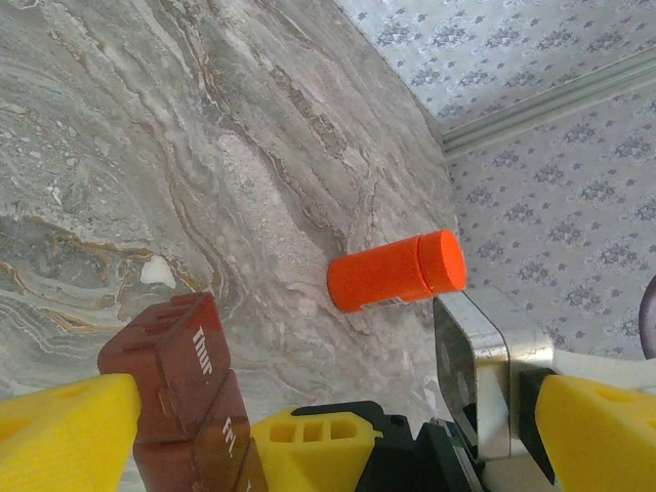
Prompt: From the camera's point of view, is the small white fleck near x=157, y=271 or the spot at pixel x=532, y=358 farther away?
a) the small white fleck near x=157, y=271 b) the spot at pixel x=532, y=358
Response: a

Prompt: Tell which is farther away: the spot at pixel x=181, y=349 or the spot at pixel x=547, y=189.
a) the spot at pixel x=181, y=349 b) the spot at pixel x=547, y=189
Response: b

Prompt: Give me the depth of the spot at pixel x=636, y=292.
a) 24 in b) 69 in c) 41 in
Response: a

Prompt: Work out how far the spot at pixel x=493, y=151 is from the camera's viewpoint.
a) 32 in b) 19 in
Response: a

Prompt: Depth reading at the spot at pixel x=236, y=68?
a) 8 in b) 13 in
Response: b

